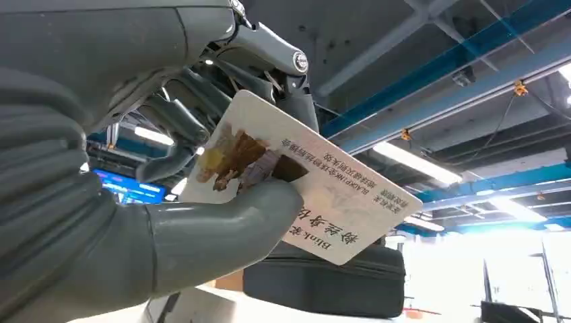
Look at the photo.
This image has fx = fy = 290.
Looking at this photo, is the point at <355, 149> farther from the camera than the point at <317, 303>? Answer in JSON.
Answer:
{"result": true}
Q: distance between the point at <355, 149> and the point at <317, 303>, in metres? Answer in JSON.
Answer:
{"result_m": 2.43}
